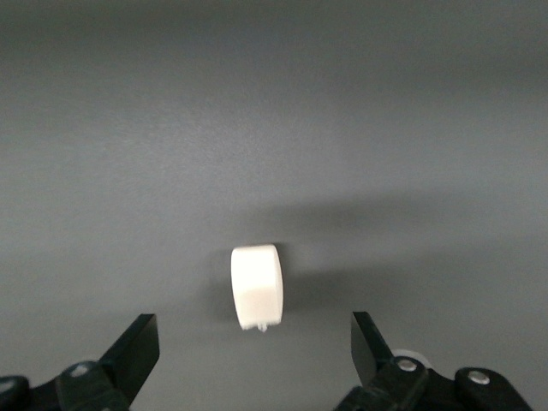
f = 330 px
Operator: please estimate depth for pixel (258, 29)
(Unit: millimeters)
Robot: roughly 266 millimeters
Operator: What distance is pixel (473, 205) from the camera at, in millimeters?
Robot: roughly 284 millimeters
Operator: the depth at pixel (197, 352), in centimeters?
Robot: roughly 29.2 centimeters
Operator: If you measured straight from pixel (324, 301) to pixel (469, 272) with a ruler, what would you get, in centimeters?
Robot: roughly 13.0 centimeters
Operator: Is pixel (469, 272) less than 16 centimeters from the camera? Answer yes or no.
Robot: no
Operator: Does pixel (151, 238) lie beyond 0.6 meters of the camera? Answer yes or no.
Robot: no
